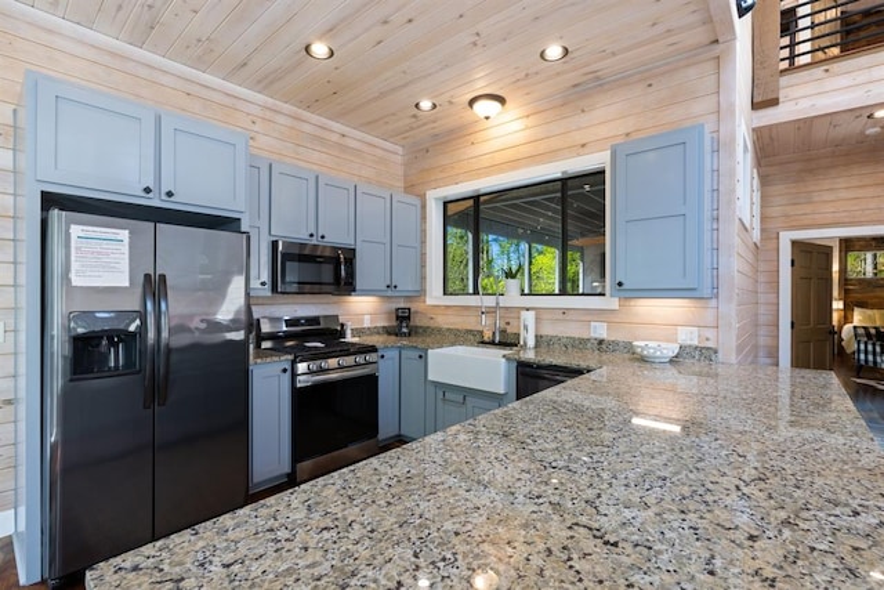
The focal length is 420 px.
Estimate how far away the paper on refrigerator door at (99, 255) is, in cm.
193.5
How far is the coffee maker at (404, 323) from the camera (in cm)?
414.8
